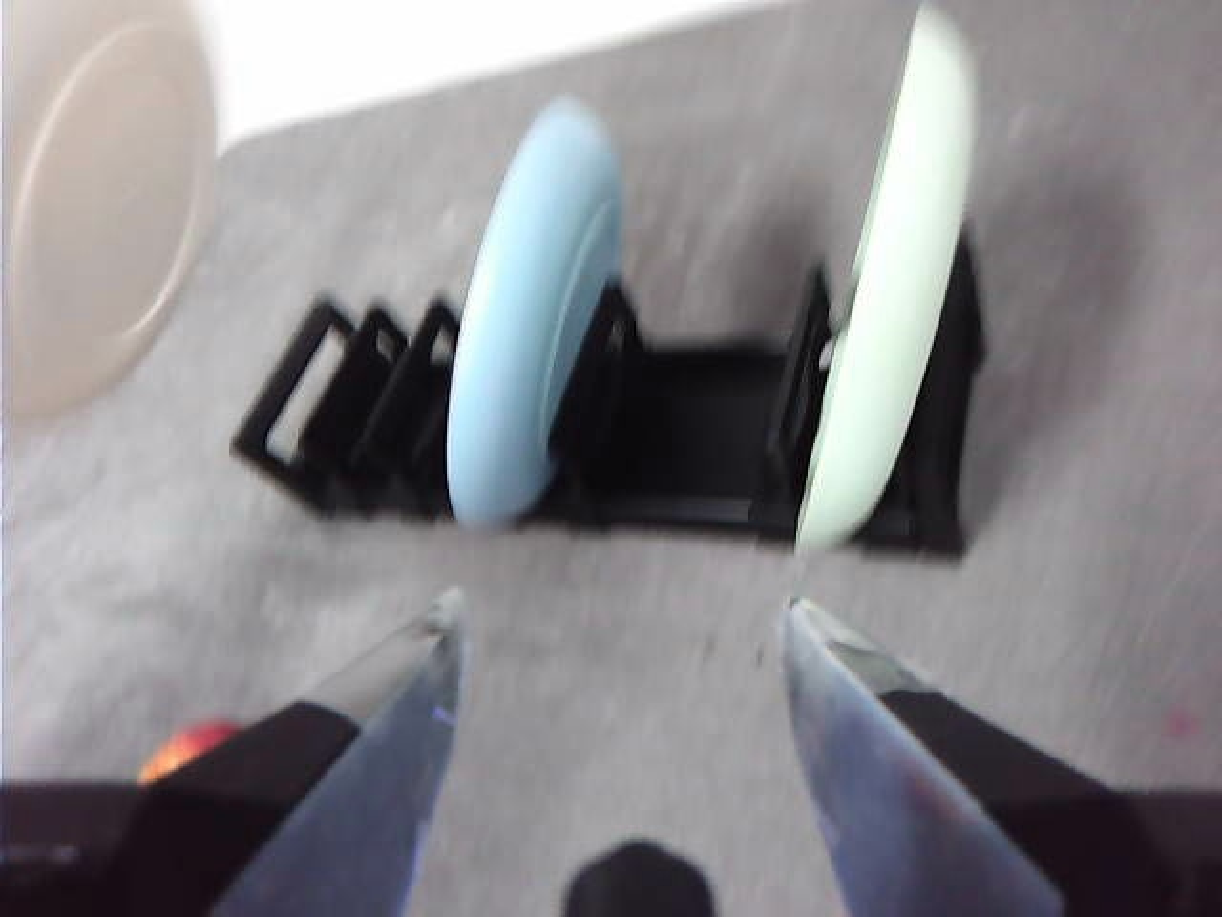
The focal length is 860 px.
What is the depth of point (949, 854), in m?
0.081
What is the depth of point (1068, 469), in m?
0.375
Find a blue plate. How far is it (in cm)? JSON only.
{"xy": [548, 253], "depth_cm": 33.5}
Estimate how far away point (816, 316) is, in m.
0.412
